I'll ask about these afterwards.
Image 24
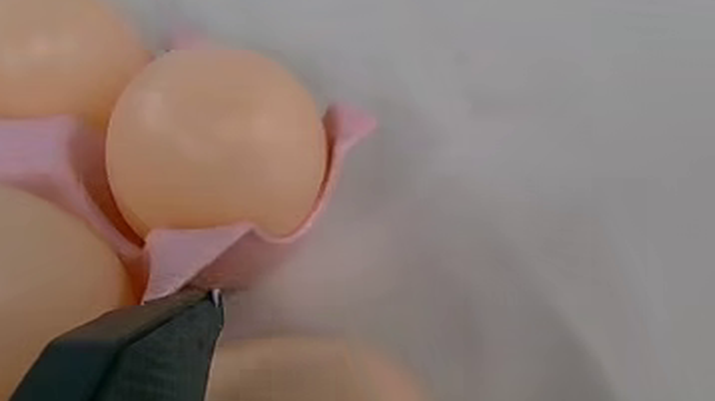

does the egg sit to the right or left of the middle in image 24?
left

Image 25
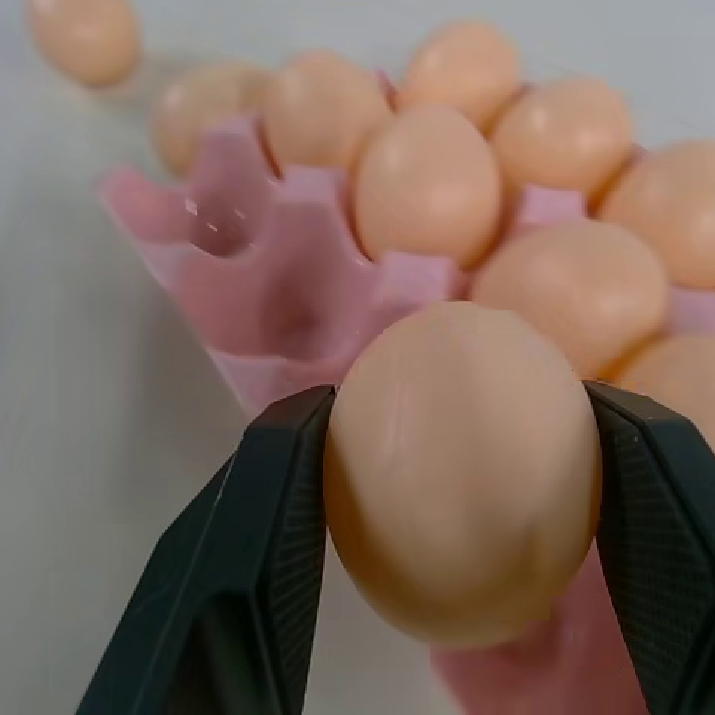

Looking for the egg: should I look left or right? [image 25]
right

